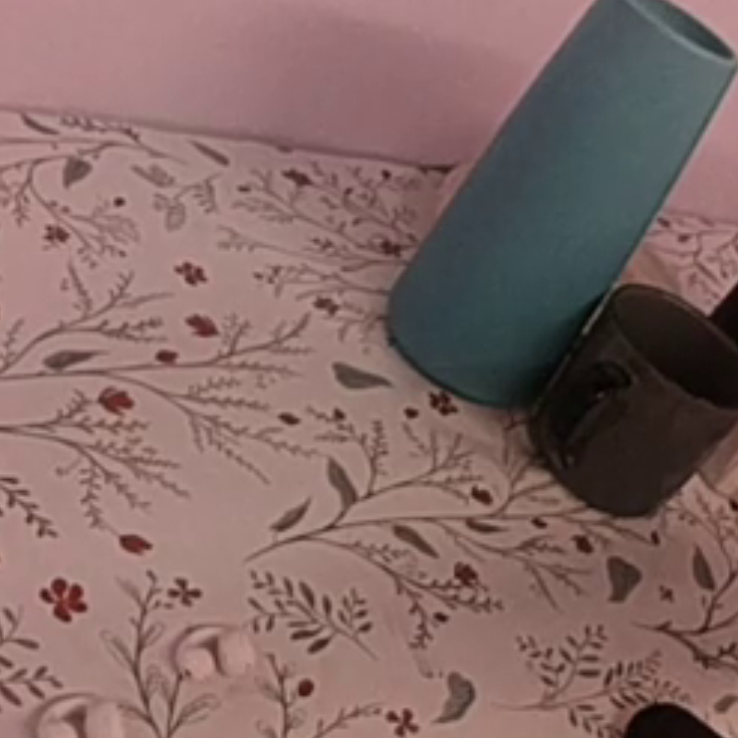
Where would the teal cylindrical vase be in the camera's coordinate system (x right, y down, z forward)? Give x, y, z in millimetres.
(69, -76, 458)
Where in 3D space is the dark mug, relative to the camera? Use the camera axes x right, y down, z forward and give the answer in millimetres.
(117, 0, 452)
